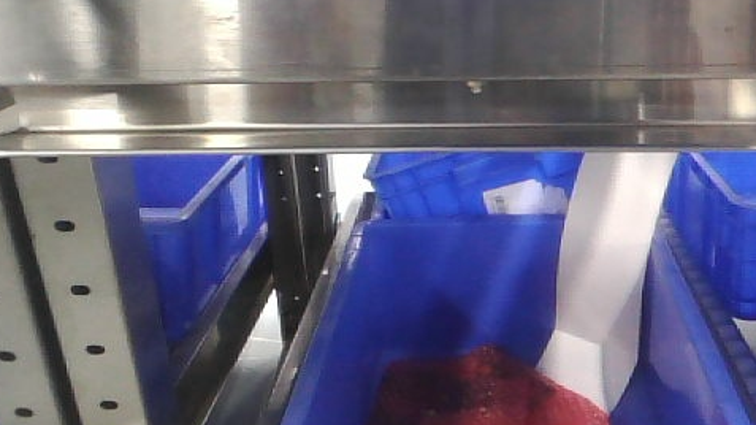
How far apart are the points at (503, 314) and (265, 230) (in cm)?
50.1
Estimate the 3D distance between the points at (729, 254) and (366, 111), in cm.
82.1
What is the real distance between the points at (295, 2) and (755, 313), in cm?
88.7
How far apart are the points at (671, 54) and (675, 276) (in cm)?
53.1
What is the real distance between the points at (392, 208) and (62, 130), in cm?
63.9
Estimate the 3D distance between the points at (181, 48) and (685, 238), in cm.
104.2
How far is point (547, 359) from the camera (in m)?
0.922
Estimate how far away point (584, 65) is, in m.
0.308
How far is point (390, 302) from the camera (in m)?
0.944
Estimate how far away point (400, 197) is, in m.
0.966
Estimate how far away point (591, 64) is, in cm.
30.8
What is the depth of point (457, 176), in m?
0.944
